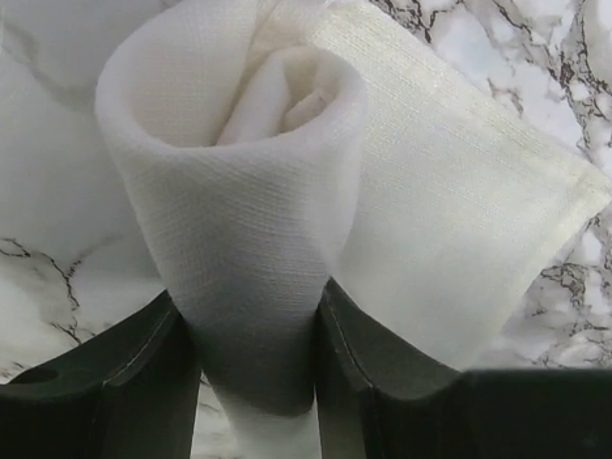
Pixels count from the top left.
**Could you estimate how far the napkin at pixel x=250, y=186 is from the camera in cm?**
about 8.7cm

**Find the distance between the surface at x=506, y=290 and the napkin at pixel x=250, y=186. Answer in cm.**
about 15.7cm

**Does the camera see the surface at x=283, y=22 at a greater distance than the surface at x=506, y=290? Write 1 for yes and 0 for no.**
0

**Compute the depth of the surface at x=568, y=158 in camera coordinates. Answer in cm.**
about 18.2cm

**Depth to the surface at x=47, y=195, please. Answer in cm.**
about 12.2cm

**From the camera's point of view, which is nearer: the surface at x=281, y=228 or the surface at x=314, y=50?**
the surface at x=281, y=228

